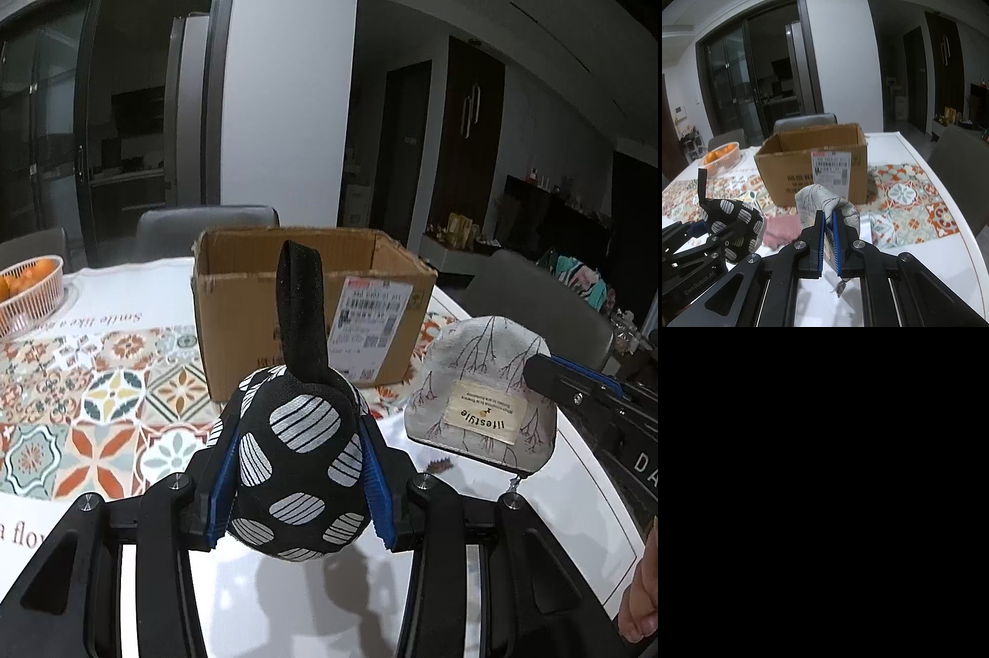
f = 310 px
Query: Which is the far one, the grey pouch at (481, 395) or the open cardboard box at (252, 325)?
Result: The open cardboard box, by depth.
Query: Could you estimate how much farther pixel (236, 557) is from the camera than pixel (283, 463) (m)?
Result: Roughly 0.101 meters.
Query: Need depth of the patterned tile runner at (51, 405) from the camera. Report lengths in m.
Result: The camera is 0.254 meters from the patterned tile runner at (51, 405).
Query: Looking at this photo, what's the depth of pixel (394, 193) (m)?
Result: The depth is 3.030 meters.
Query: Please compare pixel (483, 409) and pixel (182, 509) and say which is nearer to the camera.
Result: Pixel (182, 509), by the look of it.
